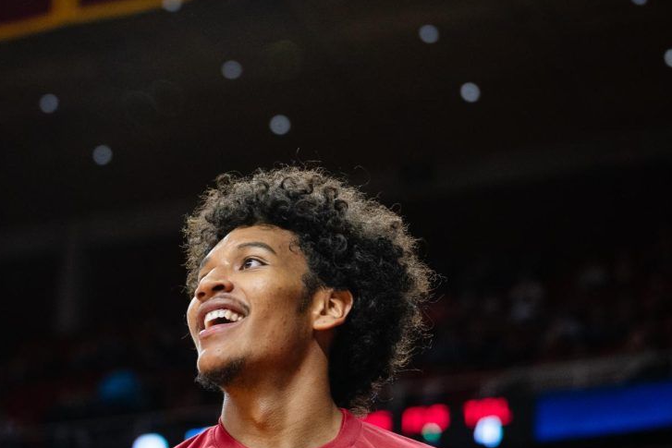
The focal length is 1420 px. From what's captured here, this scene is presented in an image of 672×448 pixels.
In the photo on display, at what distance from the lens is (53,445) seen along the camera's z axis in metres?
16.4

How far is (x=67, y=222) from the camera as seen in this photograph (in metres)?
24.0

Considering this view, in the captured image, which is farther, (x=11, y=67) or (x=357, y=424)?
(x=11, y=67)

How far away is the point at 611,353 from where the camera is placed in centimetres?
1615

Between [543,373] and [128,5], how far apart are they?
593 cm

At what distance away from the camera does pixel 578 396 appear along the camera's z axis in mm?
14621

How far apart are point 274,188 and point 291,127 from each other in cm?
1736

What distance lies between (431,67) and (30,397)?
7.24 m

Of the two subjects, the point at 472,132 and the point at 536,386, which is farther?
the point at 472,132

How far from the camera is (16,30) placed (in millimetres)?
13503

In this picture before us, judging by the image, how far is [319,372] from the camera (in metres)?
2.86

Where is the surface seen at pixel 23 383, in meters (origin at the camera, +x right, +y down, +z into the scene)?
(-4.56, 2.33, 20.55)

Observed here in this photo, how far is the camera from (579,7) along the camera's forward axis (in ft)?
55.8

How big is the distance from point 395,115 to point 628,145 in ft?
11.2

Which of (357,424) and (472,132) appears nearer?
(357,424)

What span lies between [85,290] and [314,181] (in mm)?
21233

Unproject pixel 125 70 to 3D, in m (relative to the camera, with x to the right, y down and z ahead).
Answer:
(-2.73, -1.99, 18.43)

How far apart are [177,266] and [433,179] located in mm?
4776

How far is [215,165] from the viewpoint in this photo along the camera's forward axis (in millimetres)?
21668

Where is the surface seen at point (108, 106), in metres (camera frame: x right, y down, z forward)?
(-3.14, -1.62, 19.57)

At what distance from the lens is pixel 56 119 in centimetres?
1991

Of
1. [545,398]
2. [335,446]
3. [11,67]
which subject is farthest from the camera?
[11,67]

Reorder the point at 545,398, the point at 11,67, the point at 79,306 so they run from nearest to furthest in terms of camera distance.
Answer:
the point at 545,398
the point at 11,67
the point at 79,306
